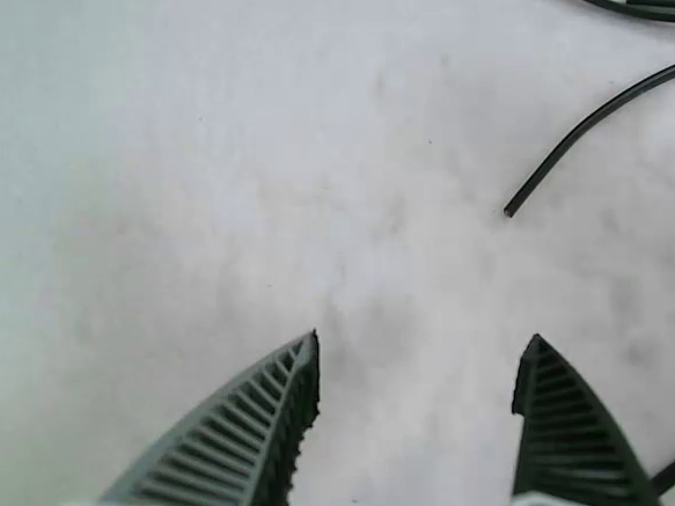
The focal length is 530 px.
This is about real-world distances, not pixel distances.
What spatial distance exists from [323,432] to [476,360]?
4.9cm

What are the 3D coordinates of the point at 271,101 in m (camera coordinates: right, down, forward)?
(-0.022, -0.050, 0.173)

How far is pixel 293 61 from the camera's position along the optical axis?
0.174 metres

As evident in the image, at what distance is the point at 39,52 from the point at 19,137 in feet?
0.105

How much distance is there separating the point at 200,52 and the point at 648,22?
0.142 m

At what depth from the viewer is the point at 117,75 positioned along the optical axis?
18.4cm

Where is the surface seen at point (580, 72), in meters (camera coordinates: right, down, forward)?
(0.073, -0.054, 0.158)

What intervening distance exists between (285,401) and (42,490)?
0.377 feet

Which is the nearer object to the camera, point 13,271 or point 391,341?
point 391,341

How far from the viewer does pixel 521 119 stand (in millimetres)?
159

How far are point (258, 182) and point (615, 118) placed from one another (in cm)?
10.9

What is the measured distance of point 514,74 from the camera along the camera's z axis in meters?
0.162

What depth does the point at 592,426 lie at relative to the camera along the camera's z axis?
0.313 ft

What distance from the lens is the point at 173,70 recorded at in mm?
181

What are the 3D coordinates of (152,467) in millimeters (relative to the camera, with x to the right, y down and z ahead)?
(-30, 34, 86)

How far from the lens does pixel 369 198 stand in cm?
16.4

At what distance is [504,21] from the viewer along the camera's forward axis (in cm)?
16.5

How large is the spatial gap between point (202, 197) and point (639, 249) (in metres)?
0.133

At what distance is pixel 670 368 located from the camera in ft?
0.472

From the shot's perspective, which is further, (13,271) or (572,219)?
(13,271)
